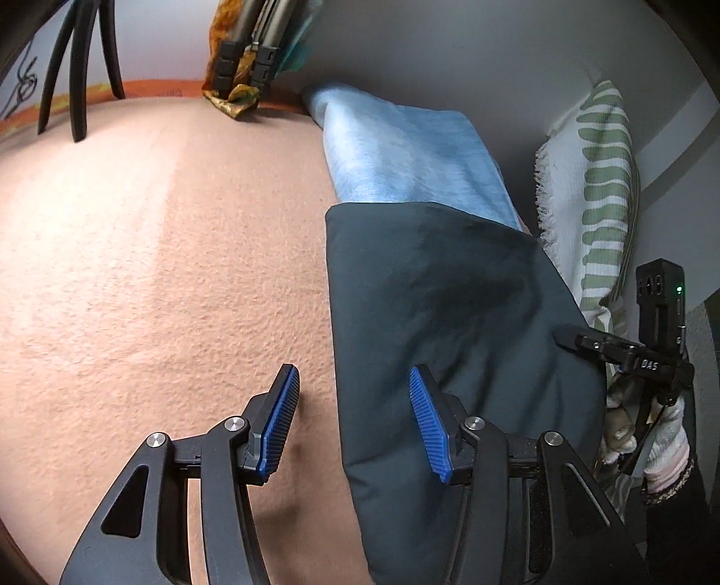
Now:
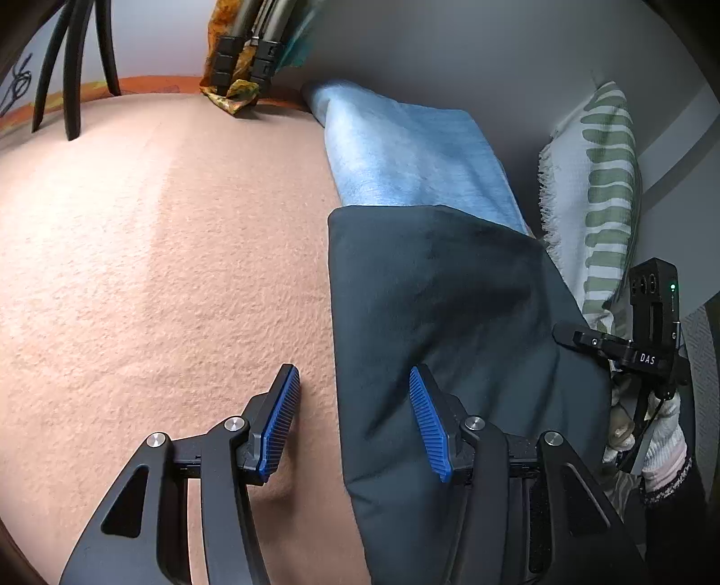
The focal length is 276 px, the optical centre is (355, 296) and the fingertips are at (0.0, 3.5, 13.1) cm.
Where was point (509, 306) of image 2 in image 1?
[503, 299]
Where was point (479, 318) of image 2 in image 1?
[473, 310]
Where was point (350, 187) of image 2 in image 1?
[347, 187]
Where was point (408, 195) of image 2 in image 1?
[402, 193]
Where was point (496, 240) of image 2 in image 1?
[488, 235]
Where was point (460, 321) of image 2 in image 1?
[455, 312]
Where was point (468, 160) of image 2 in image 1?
[463, 159]
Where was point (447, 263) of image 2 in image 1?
[440, 255]
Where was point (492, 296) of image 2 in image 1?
[485, 289]
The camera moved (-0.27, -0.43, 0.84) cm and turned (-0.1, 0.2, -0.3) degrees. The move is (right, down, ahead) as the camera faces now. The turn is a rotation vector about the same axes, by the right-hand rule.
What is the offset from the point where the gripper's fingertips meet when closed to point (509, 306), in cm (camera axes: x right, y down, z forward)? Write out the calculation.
Same point in image 1: (503, 299)
Lens distortion: too large to triangulate
Estimated depth ≈ 15.9 cm
Right of the camera ≈ 10.0 cm
Down from the camera ≈ 0.6 cm
From the fingertips = (right, down, depth) - fingertips = (10.0, 0.6, 15.9) - (0.0, 3.5, 13.1) = (10.0, -2.9, 2.8) cm
Between the fingers? no
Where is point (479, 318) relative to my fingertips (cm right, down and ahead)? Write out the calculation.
Same point in image 1: (473, 310)
Lens distortion: too large to triangulate
Estimated depth ≈ 14.5 cm
Right of the camera ≈ 7.0 cm
Down from the camera ≈ 1.3 cm
From the fingertips = (right, down, depth) - fingertips = (7.0, 1.3, 14.5) - (0.0, 3.5, 13.1) = (7.0, -2.2, 1.4) cm
Between the fingers? no
